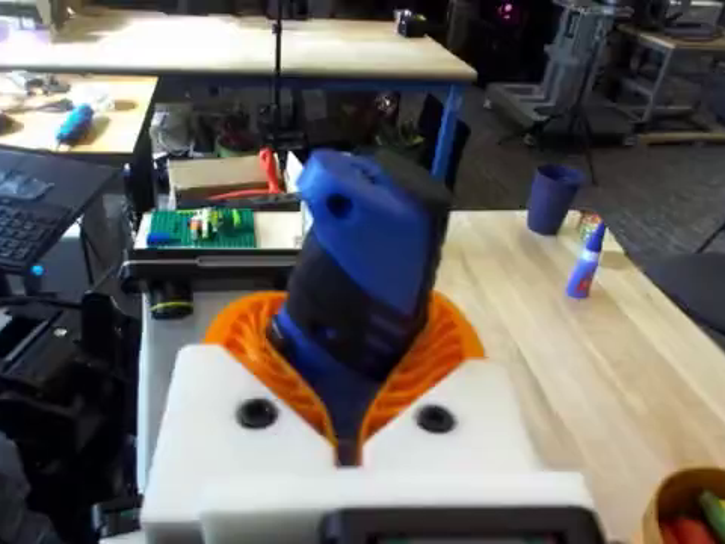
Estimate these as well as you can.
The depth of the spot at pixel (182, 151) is 259.0 cm.
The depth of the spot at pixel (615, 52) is 408.8 cm.
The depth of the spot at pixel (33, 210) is 81.4 cm.
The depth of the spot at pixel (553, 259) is 88.4 cm.
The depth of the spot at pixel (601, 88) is 425.0 cm.
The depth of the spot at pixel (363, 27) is 281.1 cm.
